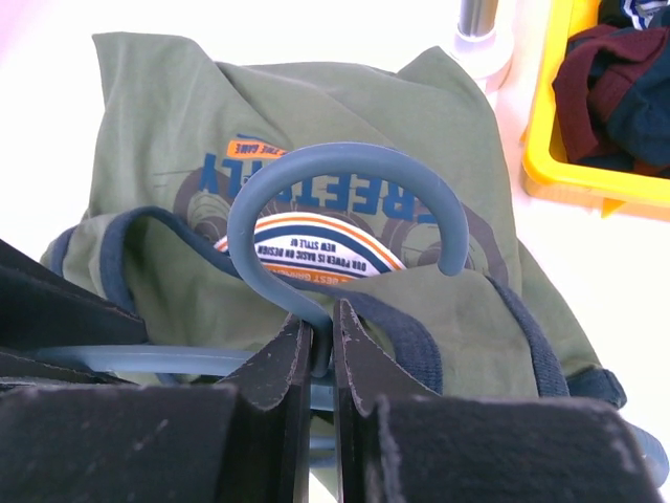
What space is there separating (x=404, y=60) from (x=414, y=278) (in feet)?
0.67

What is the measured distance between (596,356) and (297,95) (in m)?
0.26

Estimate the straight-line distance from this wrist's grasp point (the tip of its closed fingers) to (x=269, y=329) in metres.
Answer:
0.11

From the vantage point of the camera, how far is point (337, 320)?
4.81 inches

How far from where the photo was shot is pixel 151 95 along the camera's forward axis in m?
0.31

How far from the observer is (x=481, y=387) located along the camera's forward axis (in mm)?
179

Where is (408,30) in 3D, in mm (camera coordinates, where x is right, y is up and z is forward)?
(61, 184, 335)

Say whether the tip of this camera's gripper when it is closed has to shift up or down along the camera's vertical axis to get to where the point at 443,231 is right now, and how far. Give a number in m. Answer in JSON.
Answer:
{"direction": "up", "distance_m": 0.026}

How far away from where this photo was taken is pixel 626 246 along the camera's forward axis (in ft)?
0.88

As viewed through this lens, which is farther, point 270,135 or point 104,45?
point 104,45

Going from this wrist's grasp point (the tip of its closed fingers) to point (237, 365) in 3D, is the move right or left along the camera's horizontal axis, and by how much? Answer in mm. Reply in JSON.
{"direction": "left", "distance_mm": 30}

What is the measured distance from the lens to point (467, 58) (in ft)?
0.94

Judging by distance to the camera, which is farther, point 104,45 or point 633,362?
point 104,45

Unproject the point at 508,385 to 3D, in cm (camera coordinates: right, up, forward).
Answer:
(7.5, -5.6, 17.7)

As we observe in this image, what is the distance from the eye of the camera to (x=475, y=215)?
9.93 inches

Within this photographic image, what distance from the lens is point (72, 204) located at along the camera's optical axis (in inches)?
13.55

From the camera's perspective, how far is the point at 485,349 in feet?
0.61

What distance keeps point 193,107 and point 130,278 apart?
132 mm

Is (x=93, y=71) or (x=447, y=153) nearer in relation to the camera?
(x=447, y=153)

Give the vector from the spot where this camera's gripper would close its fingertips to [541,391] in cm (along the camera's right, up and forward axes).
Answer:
(9.1, -3.8, 2.3)

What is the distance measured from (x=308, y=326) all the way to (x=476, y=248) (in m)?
0.17

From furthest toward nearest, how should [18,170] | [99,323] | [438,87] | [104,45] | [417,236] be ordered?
[18,170], [104,45], [438,87], [417,236], [99,323]

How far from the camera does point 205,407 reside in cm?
3.3

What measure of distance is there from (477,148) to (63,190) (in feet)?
1.11

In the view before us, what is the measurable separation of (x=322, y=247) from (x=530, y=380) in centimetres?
15.0

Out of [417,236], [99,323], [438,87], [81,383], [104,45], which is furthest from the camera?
[104,45]

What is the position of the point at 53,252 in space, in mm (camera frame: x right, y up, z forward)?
(-191, 2, 276)
